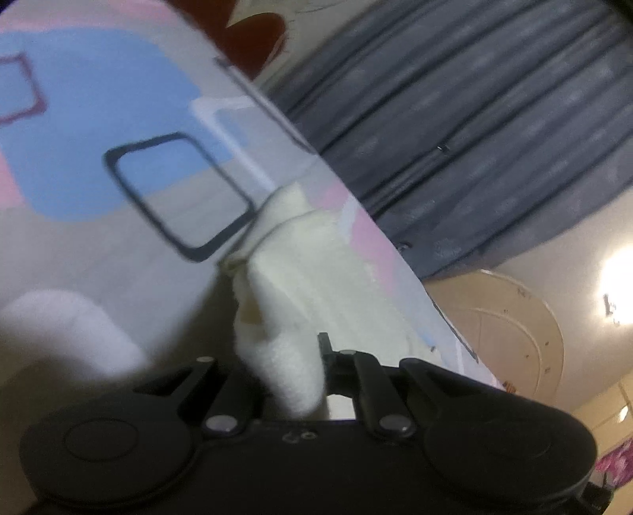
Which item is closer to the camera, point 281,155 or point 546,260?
point 281,155

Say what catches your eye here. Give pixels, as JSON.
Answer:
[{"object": "cream garment", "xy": [293, 317]}]

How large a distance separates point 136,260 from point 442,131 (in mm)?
1303

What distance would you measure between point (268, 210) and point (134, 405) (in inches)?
8.13

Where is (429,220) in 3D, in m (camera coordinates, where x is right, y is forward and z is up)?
(0.513, 1.213, 0.215)

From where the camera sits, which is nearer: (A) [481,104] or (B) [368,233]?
(B) [368,233]

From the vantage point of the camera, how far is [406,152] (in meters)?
1.167

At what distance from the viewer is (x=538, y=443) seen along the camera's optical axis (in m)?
0.042

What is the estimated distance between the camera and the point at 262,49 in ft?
3.428

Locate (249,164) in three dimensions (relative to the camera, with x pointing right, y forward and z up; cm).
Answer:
(-6.3, 28.1, 10.6)

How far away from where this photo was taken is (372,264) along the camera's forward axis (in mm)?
378

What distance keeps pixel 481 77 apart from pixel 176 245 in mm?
1366

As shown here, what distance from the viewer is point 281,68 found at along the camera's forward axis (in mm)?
1088

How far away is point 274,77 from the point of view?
111.0 cm

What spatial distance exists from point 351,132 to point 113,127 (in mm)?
1132

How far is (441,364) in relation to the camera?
0.370 metres

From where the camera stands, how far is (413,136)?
112.2cm

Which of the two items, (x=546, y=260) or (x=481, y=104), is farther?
(x=546, y=260)
